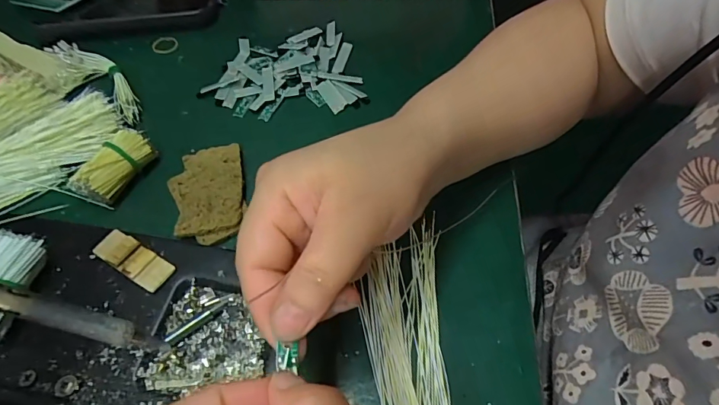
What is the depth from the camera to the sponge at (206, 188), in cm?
28.0
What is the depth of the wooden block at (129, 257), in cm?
24.5
